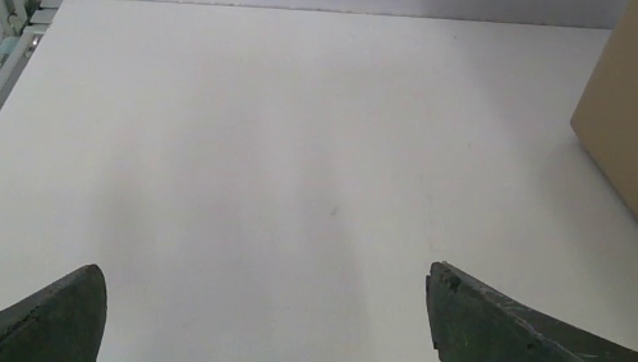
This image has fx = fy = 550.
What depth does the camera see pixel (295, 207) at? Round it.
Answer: 35 centimetres
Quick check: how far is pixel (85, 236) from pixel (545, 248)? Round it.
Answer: 28 centimetres
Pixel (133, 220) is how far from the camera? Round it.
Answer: 32 centimetres
